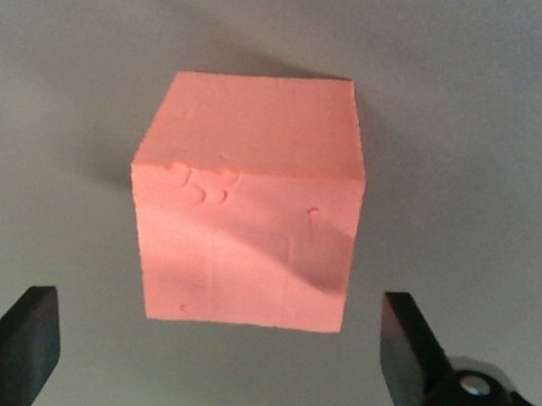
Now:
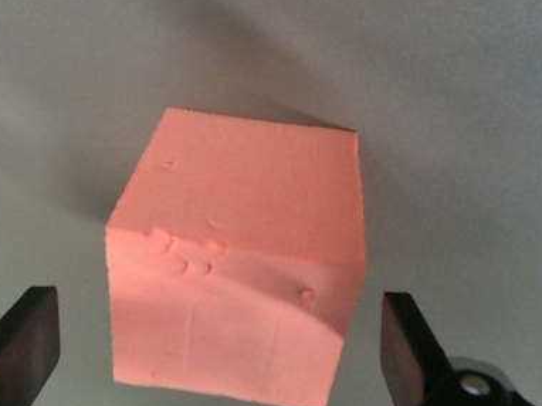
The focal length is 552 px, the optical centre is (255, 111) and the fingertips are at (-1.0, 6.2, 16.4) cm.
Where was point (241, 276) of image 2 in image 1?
[254, 202]
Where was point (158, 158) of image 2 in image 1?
[172, 110]
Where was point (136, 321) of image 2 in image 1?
[163, 253]
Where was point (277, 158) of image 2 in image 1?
[280, 104]
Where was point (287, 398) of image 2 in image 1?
[305, 321]
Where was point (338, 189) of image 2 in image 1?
[337, 125]
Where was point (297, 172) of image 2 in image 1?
[299, 114]
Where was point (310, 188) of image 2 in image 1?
[311, 126]
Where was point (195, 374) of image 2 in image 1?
[219, 304]
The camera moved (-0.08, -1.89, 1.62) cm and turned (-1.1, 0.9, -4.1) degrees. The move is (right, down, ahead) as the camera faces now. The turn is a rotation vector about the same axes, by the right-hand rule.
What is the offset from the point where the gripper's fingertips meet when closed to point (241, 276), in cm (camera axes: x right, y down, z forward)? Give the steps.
Match in image 1: (254, 202)
Lens distortion: small
With the camera's turn undone = (254, 202) rotated by (1.1, -0.9, 4.1) degrees = (239, 191)
Parallax in y = 191 − 276 = -85 px
Pixels from centre = 191 − 111 = 80 px
Depth = (focal length × move down − pixels from centre × move ahead) ÷ parallax = (552 × (-1.89) − 80 × 1.62) ÷ (-85) = (-1043.28 − 129.6) ÷ (-85) = -1172.88 ÷ (-85) = 13.8 cm
Right of the camera = (x − centre x) × depth ÷ focal length = (241 − 255) × 13.8 ÷ 552 = -0.4 cm
Down from the camera = (y − centre y) × depth ÷ focal length = (276 − 111) × 13.8 ÷ 552 = 4.1 cm
From the fingertips = (right, down, depth) − fingertips = (-0.4, 4.1, 13.8) − (-1.0, 6.2, 16.4) = (0.6, -2.1, -2.6) cm
Is that point where the fingertips would close? no
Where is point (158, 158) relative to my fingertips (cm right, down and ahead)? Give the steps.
Match in image 1: (172, 110)
Lens distortion: small
With the camera's turn undone = (172, 110) rotated by (1.1, -0.9, 4.1) degrees = (164, 93)
Parallax in y = 93 − 158 = -65 px
Pixels from centre = 93 − 111 = -18 px
Depth = (focal length × move down − pixels from centre × move ahead) ÷ parallax = (552 × (-1.89) − (-18) × 1.62) ÷ (-65) = (-1043.28 − (-29.16)) ÷ (-65) = -1014.12 ÷ (-65) = 15.6 cm
Right of the camera = (x − centre x) × depth ÷ focal length = (158 − 255) × 15.6 ÷ 552 = -2.7 cm
Down from the camera = (y − centre y) × depth ÷ focal length = (158 − 111) × 15.6 ÷ 552 = 1.3 cm
From the fingertips = (right, down, depth) − fingertips = (-2.7, 1.3, 15.6) − (-1.0, 6.2, 16.4) = (-1.7, -4.9, -0.8) cm
Is that point where the fingertips would close? no
